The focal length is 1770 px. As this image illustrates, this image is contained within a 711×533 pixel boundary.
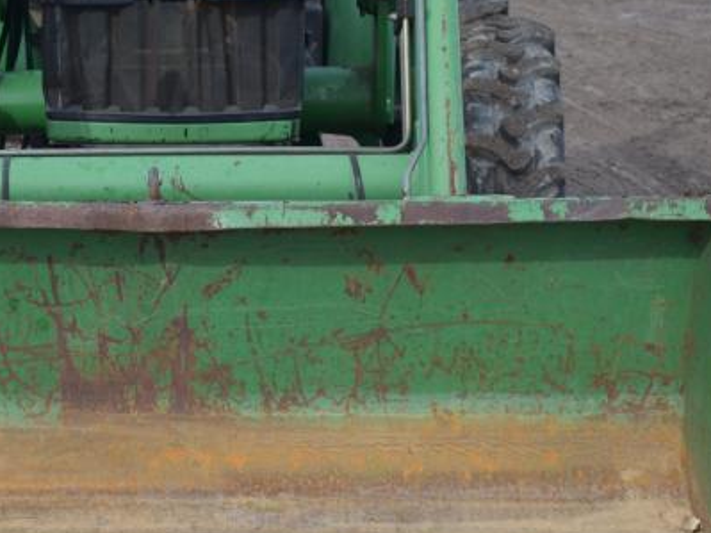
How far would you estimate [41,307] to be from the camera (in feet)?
13.5

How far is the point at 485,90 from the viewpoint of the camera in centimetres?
601

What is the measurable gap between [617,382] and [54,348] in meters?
1.31

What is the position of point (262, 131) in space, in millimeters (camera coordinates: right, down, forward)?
(-293, -427, 5625)

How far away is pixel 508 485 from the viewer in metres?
4.12

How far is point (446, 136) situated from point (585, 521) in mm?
1365

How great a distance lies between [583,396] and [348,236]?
0.67 metres

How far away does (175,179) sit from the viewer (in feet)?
16.8

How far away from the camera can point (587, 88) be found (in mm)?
11917

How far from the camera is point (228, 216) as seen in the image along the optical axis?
3953 mm

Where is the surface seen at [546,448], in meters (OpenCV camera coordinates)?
(0.44, 0.42, 4.16)

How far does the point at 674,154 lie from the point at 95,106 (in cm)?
475

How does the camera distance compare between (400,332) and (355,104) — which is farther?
(355,104)

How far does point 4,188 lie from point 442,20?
1.33m

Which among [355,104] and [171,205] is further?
[355,104]

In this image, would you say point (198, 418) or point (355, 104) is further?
point (355, 104)

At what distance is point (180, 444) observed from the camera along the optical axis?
13.5 feet

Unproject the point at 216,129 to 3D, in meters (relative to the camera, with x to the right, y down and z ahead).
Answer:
(-0.44, -0.43, 5.59)

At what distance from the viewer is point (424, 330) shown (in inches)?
165

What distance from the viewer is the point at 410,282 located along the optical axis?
4.16 metres

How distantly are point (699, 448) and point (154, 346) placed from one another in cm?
125
